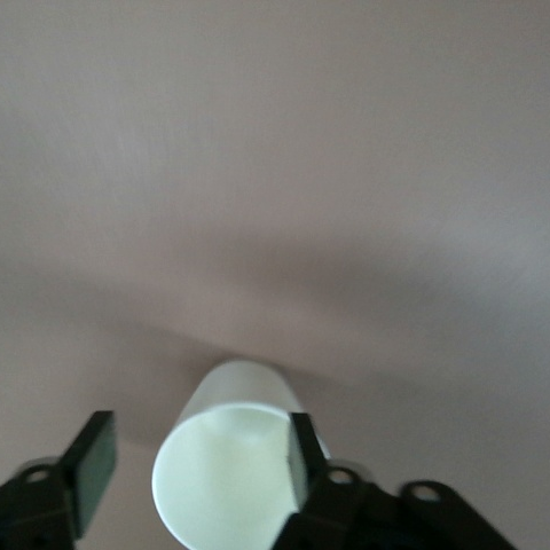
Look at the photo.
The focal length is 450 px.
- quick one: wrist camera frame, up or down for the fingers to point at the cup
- Down.
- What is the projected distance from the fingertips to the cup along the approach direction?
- Approx. 53 millimeters.
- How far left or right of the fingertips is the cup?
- Right 8 millimeters.
